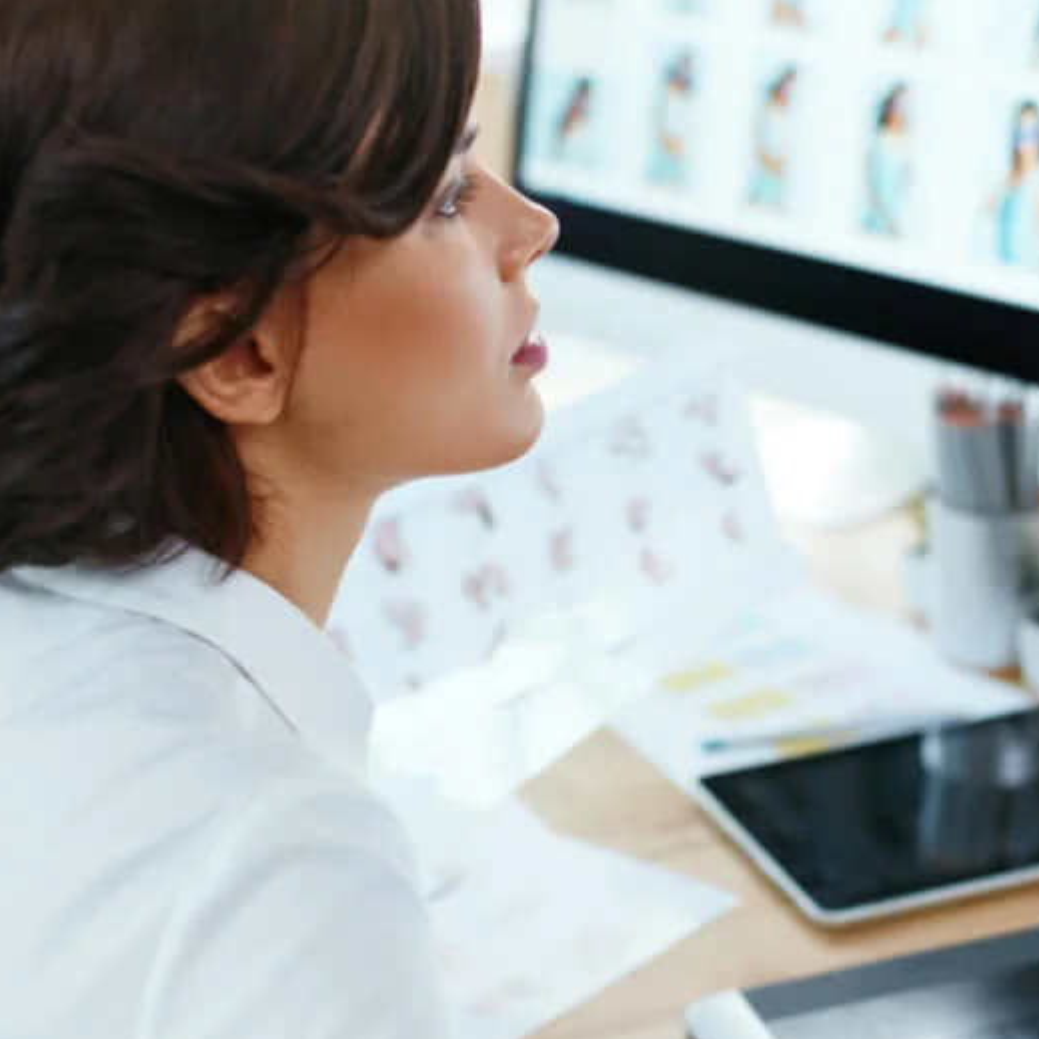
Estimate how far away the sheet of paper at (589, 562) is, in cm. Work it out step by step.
Opposite edges: (367, 685), (766, 486)
Real span ≈ 29.0 cm
Span in pixels = √((766 - 367)² + (685 - 486)²) = 446 px
Focal length ≈ 1870 px
Distance = focal length · real span / span in pixels = 1870 · 29.0 / 446 = 121.6 cm
